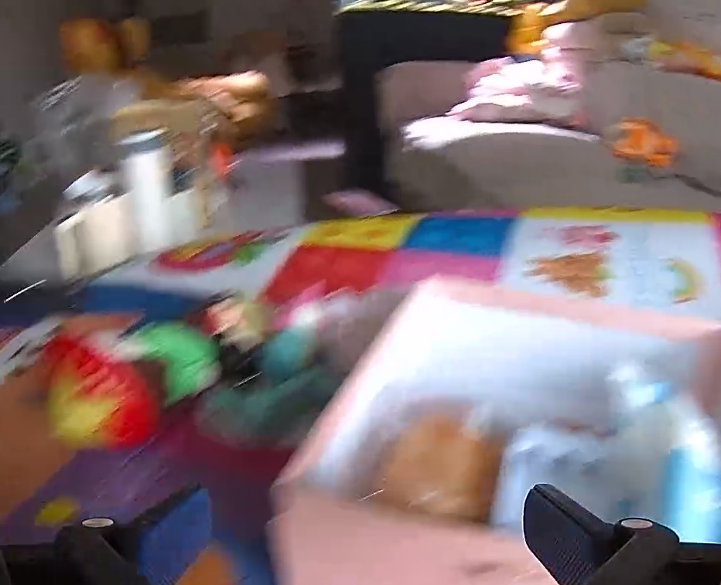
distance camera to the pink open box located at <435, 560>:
17 cm
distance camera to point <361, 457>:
25 cm
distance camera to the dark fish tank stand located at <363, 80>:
229 cm
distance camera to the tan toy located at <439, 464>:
24 cm
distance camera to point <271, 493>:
27 cm
